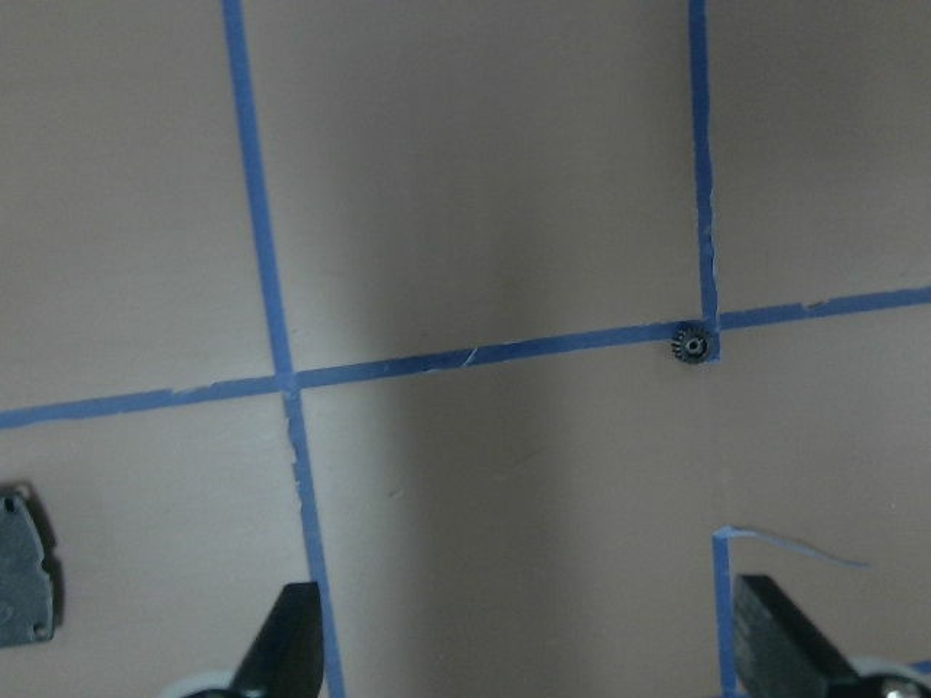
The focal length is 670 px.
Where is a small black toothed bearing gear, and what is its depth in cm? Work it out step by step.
Pixel: (693, 342)
Edges: (672, 345), (713, 345)
Size in the image = 713 - 672 = 41 px
Physical size ≈ 2.3 cm
Depth = focal length · physical size / size in the image = 670 · 2.3 / 41 = 37.6 cm
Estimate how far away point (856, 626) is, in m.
0.424
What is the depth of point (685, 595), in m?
0.413
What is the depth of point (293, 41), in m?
0.351
